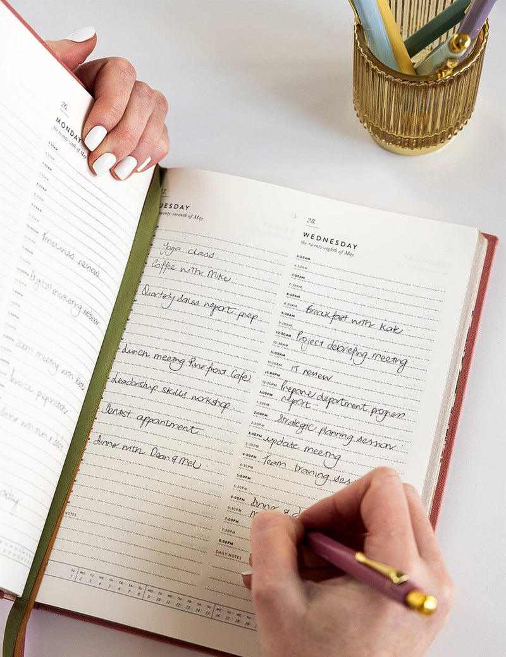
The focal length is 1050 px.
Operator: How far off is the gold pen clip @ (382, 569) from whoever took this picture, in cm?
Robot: 44.3 centimeters
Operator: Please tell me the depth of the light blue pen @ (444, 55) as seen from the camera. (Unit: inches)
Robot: 22.1 inches
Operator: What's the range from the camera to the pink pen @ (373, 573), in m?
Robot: 0.445 meters
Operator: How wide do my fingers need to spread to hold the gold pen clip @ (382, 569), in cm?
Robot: 0.4 centimeters
